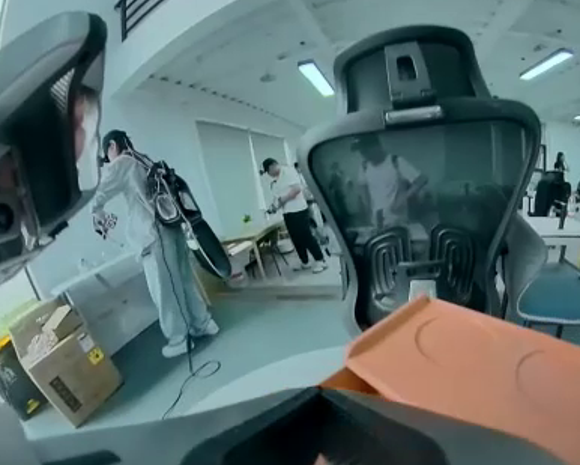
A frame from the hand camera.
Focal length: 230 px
Going straight from pixel (x=129, y=316) to the orange box located at (x=505, y=385) covers 7.9 ft.
The camera sees pixel (x=250, y=322) at a depth of 6.2 ft.
Pixel (x=226, y=149) lies at a distance from pixel (x=250, y=322) of about 9.5 ft.
The depth of pixel (x=505, y=202) is 1.2 ft.
The distance between the lens and pixel (x=226, y=149) is 12.2 ft.
Of the orange box located at (x=505, y=385) and pixel (x=208, y=148), the more remote from the camera is pixel (x=208, y=148).
Depth comparison of pixel (x=167, y=321) and pixel (x=427, y=137): the farther is pixel (x=167, y=321).
Between pixel (x=167, y=321) and pixel (x=427, y=137), the distance is 6.0 ft.
